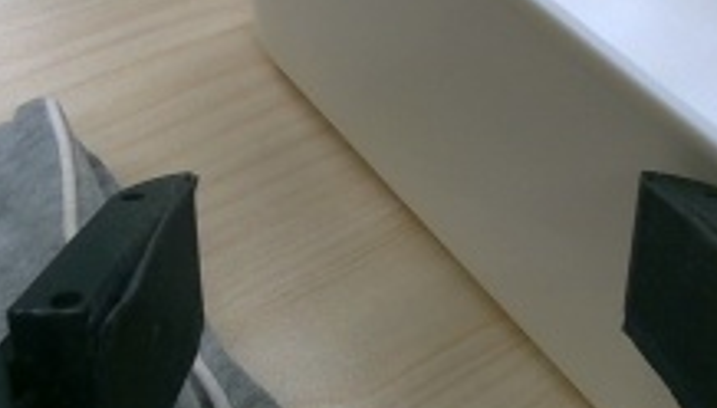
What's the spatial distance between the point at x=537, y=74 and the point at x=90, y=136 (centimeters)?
roughly 13.5 cm
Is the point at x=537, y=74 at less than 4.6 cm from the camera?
No
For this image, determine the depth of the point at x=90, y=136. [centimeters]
The camera is 19.9 cm from the point at x=90, y=136.
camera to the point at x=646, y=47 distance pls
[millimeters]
It's roughly 244 mm from the lens.
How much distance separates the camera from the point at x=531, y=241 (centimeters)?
Its depth is about 15.2 cm.
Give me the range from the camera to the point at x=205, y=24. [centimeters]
The camera is 22.9 cm from the point at x=205, y=24.
